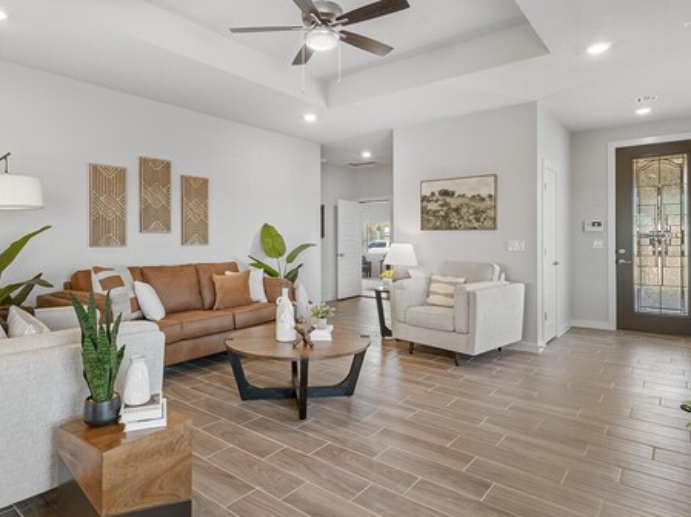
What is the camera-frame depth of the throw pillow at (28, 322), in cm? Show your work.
Edges: (7, 332), (50, 331)
Real span parallel to the image plane ≈ 22.5 cm
Span in the image = √((50 − 7)² + (332 − 331)²) = 43 px
Focal length ≈ 460 px
Distance = focal length × real span ÷ span in the image = 460 × 22.5 ÷ 43 = 240.7 cm
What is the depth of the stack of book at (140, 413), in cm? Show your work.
Edges: (119, 414), (167, 414)
Real span parallel to the image plane ≈ 19.4 cm
Span in the image = 167 − 119 = 48 px
Distance = focal length × real span ÷ span in the image = 460 × 19.4 ÷ 48 = 185.9 cm
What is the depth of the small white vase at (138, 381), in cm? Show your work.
Edges: (134, 357), (138, 406)
Real span parallel to the image plane ≈ 21.0 cm
Span in the image = √((138 − 134)² + (406 − 357)²) = 49 px
Distance = focal length × real span ÷ span in the image = 460 × 21.0 ÷ 49 = 197.1 cm
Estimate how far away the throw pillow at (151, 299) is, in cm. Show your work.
Edges: (137, 280), (158, 322)
Real span parallel to the image plane ≈ 41.1 cm
Span in the image = √((158 − 137)² + (322 − 280)²) = 47 px
Distance = focal length × real span ÷ span in the image = 460 × 41.1 ÷ 47 = 402.3 cm
